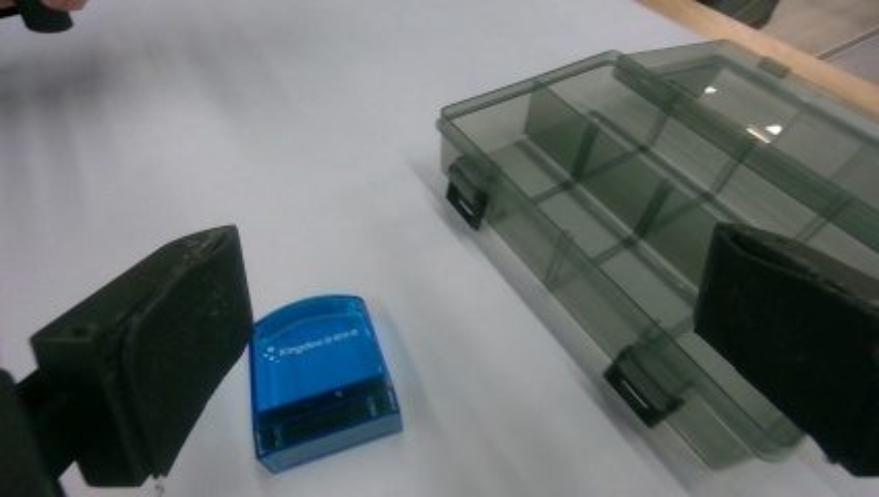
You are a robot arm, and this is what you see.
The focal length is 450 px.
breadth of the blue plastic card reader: 4.8 centimetres
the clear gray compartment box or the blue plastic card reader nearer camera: the blue plastic card reader
